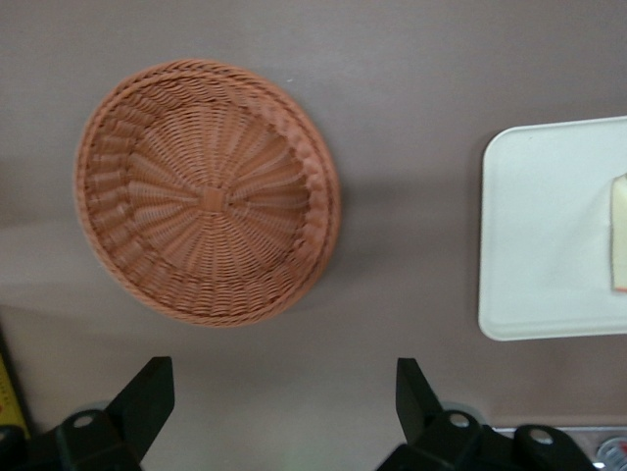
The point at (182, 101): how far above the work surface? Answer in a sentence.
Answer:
The point at (182, 101) is 0.8 in above the work surface.
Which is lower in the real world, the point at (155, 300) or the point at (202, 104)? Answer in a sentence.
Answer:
Of the point at (155, 300) and the point at (202, 104), the point at (202, 104) is lower.
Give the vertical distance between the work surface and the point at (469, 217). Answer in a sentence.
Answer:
Measured up from the work surface, the point at (469, 217) is at 0.0 in.
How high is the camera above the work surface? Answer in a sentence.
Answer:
The camera is 17.7 in above the work surface.
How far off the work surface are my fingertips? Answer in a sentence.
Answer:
The fingertips are 12.3 in off the work surface.
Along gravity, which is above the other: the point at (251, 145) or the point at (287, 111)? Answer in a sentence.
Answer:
The one that's higher is the point at (287, 111).
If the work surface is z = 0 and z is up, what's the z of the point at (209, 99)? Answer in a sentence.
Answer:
The point at (209, 99) is 0.7 in above the work surface.
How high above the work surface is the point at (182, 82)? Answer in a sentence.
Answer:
Measured up from the work surface, the point at (182, 82) is at 1.9 in.
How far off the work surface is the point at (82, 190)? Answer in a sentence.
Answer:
Measured up from the work surface, the point at (82, 190) is at 2.2 in.
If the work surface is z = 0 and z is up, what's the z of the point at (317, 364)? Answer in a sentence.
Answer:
The point at (317, 364) is 0.0 in above the work surface.
